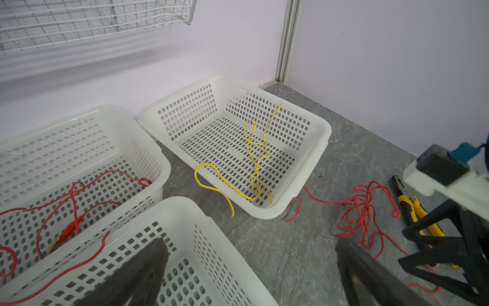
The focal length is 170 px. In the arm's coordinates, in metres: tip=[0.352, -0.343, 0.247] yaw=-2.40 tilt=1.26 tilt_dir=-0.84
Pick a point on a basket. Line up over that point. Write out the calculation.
Basket: pixel (197, 119)
Going straight down, the gripper lands at: (241, 294)
Error right in the image: about -0.127 m
Error up in the image: about 0.366 m
Image right, in the arm's axes = (cos(yaw), sin(yaw)) = (cos(-2.40), sin(-2.40)) = (-0.737, -0.675)
Image up, in the arm's axes = (-sin(yaw), cos(yaw)) = (0.675, -0.737)
Move = error right * image right + error up * image up = -0.127 * (-0.737, -0.675) + 0.366 * (0.675, -0.737) = (0.341, -0.184) m
Goal = tip + move = (0.352, -0.343) + (0.341, -0.184) = (0.693, -0.527) m
Distance to move = sqrt(0.341^2 + (-0.184)^2) = 0.387 m
Already lined up (within 0.02 m)? 0.387 >= 0.02, so no
